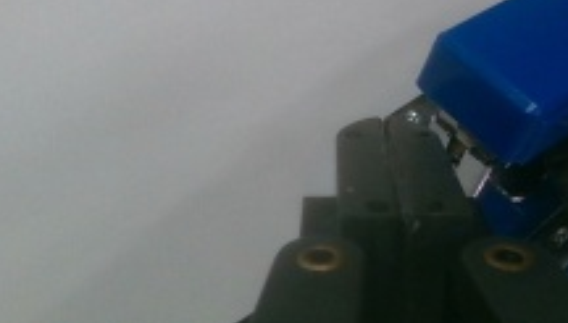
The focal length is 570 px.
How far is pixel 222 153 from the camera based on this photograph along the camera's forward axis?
0.155 m

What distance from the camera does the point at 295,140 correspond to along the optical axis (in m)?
0.156

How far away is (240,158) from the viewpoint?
0.153 meters

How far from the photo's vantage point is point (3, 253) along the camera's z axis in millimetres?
140

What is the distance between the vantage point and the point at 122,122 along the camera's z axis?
0.160 metres

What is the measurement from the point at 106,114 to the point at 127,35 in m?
0.031

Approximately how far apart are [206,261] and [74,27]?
91 mm

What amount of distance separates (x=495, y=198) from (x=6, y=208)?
0.116 meters

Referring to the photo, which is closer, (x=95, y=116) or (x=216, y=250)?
(x=216, y=250)

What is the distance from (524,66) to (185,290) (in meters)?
0.088

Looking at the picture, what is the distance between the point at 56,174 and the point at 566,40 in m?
0.124

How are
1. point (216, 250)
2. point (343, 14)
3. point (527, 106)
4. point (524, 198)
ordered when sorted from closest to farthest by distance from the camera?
point (527, 106)
point (524, 198)
point (216, 250)
point (343, 14)

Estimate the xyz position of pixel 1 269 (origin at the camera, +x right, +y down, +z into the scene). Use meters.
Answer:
(-0.065, 0.025, 0.138)

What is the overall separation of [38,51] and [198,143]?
61mm

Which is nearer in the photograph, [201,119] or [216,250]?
[216,250]

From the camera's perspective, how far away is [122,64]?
0.172 m

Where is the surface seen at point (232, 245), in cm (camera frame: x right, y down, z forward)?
(-1.2, 2.0, 14.0)

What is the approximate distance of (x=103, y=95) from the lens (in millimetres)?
166

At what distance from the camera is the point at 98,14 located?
0.183 meters

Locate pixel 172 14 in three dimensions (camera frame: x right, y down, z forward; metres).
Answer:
(-0.035, -0.047, 0.183)

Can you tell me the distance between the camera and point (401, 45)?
0.575ft

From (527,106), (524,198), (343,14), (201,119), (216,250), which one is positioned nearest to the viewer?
(527,106)

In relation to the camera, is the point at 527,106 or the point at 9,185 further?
the point at 9,185
